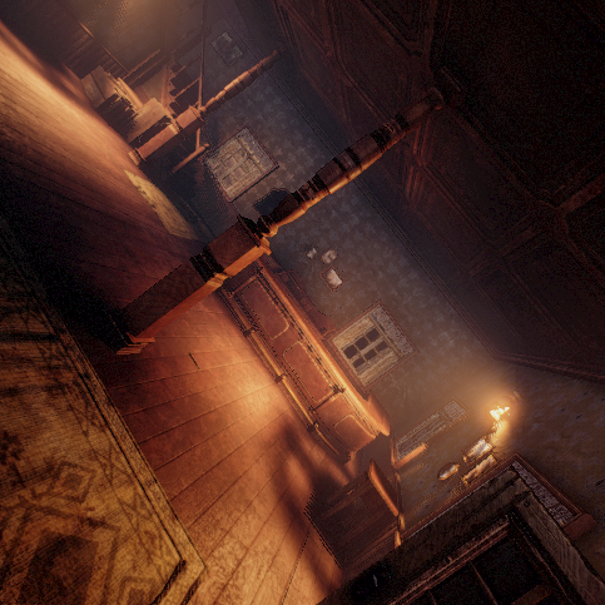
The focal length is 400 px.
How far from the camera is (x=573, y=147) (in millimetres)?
2707

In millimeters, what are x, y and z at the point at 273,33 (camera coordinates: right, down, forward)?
(-582, -5688, 8255)

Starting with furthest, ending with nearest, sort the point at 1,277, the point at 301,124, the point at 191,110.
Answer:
the point at 301,124
the point at 191,110
the point at 1,277

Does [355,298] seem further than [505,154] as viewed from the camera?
Yes

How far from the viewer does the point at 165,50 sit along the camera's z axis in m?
9.70

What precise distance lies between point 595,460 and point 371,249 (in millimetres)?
7134

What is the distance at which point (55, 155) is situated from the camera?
17.7 ft

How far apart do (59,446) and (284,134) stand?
973cm

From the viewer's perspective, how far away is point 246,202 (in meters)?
10.7

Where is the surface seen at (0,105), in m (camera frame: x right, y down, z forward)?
(-3.57, -2.36, 4.96)

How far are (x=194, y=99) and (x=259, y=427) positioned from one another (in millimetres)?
9294

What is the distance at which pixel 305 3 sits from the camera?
5531mm

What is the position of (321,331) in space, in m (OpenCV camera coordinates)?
(0.50, 0.68, 9.78)

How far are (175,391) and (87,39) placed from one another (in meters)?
8.38

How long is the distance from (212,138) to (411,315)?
7.20 meters

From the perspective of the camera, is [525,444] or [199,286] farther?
[525,444]

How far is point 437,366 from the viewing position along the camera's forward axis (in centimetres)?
942

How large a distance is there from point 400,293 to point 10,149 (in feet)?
25.5

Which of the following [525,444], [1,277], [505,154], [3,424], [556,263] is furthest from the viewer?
[525,444]

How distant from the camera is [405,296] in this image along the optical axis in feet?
31.8

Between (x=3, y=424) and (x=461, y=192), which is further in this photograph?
(x=461, y=192)

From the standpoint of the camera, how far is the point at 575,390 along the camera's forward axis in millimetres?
4860

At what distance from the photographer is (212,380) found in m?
5.11
